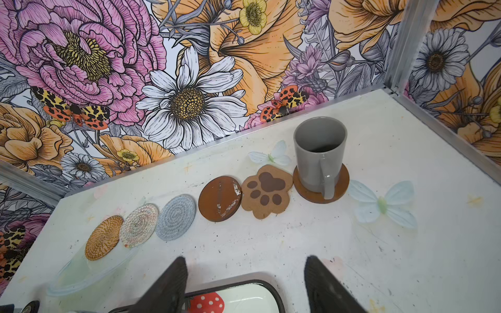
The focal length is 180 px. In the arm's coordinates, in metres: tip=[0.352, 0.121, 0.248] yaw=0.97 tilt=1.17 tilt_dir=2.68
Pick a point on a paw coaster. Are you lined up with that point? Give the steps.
Paw coaster: pixel (265, 188)
Where the gripper would land, going straight down: (291, 300)
Error right in the picture ≈ -0.027 m
Error up in the picture ≈ 0.193 m
Picture right, in the arm's axes = (cos(yaw), sin(yaw)) = (cos(0.97), sin(0.97)) = (0.565, 0.825)
Picture up, in the arm's axes = (-sin(yaw), cos(yaw)) = (-0.825, 0.565)
Move = error right × picture right + error up × picture up = -0.027 × (0.565, 0.825) + 0.193 × (-0.825, 0.565) = (-0.174, 0.087) m
New position = tip + move = (0.352, 0.121) + (-0.174, 0.087) = (0.178, 0.208) m
Length of the move = √((-0.174)² + 0.087²) = 0.195 m
Lined up (within 0.02 m)? 0.195 ≥ 0.02, so no
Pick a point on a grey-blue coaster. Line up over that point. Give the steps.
Grey-blue coaster: pixel (176, 216)
Where the gripper would land, going straight down: (291, 300)
Error right in the picture ≈ -0.250 m
Error up in the picture ≈ 0.161 m
Picture right, in the arm's axes = (cos(yaw), sin(yaw)) = (cos(0.97), sin(0.97)) = (0.565, 0.825)
Picture up, in the arm's axes = (-sin(yaw), cos(yaw)) = (-0.825, 0.565)
Move = error right × picture right + error up × picture up = -0.250 × (0.565, 0.825) + 0.161 × (-0.825, 0.565) = (-0.274, -0.115) m
New position = tip + move = (0.352, 0.121) + (-0.274, -0.115) = (0.078, 0.006) m
Length of the move = √((-0.274)² + (-0.115)²) = 0.297 m
Lined up before moving (within 0.02 m)? 0.297 ≥ 0.02, so no
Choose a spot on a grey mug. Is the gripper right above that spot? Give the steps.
Grey mug: pixel (321, 135)
Where the gripper would land, going straight down: (291, 300)
Error right in the picture ≈ 0.101 m
Error up in the picture ≈ 0.222 m
Picture right, in the arm's axes = (cos(yaw), sin(yaw)) = (cos(0.97), sin(0.97)) = (0.565, 0.825)
Picture up, in the arm's axes = (-sin(yaw), cos(yaw)) = (-0.825, 0.565)
Move = error right × picture right + error up × picture up = 0.101 × (0.565, 0.825) + 0.222 × (-0.825, 0.565) = (-0.126, 0.209) m
New position = tip + move = (0.352, 0.121) + (-0.126, 0.209) = (0.226, 0.330) m
Length of the move = √((-0.126)² + 0.209²) = 0.244 m
Lined up (within 0.02 m)? 0.244 ≥ 0.02, so no
